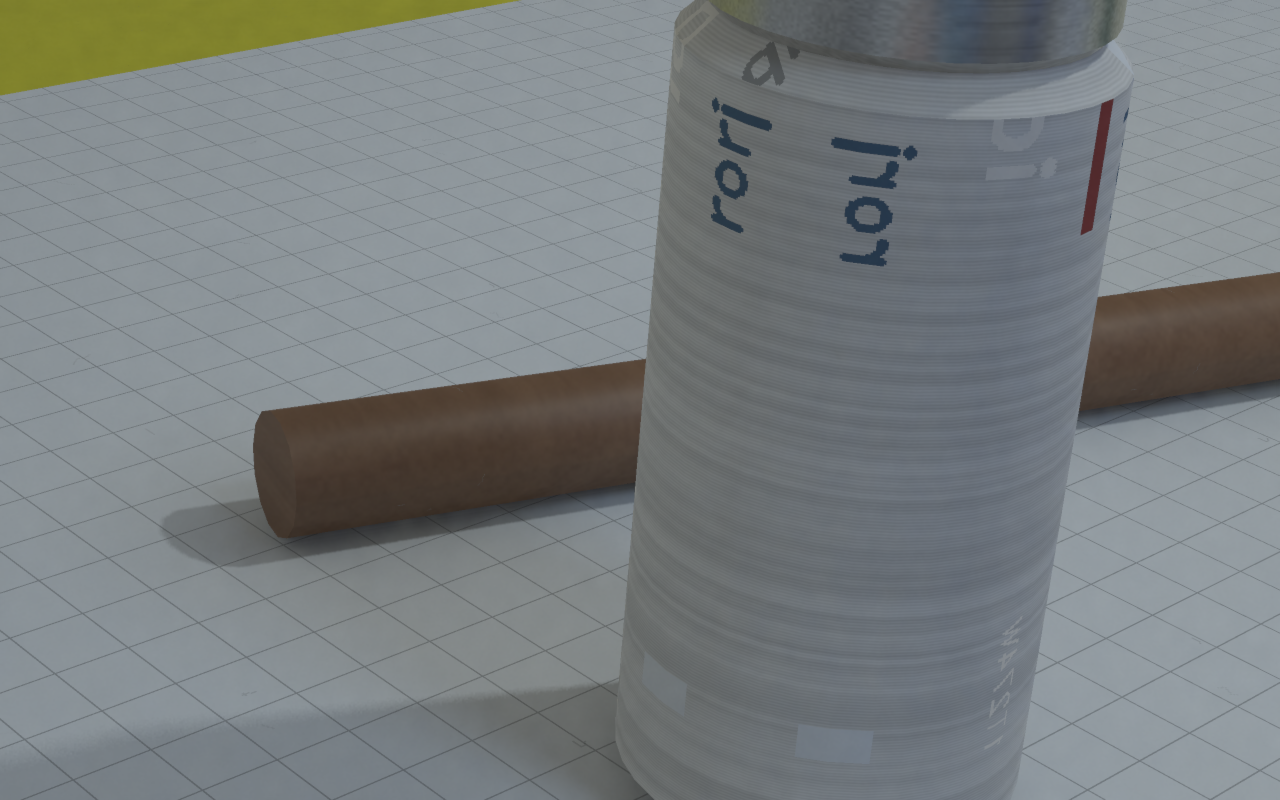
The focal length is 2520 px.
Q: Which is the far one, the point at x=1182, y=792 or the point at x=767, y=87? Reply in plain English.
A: The point at x=1182, y=792 is further.
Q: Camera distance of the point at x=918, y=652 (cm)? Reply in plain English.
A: Close to 37.7 centimeters.
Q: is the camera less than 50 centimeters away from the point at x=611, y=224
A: no
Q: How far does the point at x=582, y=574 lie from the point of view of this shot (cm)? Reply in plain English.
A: 48.1 centimeters, roughly.
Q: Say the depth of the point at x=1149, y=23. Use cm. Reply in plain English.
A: Estimated at 86.1 centimeters.
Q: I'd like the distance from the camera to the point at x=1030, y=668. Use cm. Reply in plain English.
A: 39.9 centimeters.
